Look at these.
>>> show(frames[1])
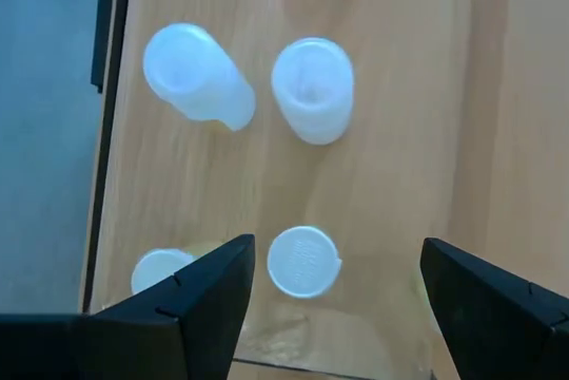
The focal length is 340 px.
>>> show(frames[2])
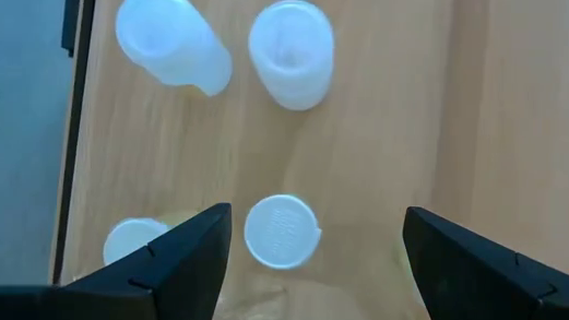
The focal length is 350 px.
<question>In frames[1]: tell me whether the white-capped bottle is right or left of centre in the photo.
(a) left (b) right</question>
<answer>a</answer>
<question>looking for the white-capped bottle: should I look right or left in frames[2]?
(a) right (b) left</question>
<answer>b</answer>
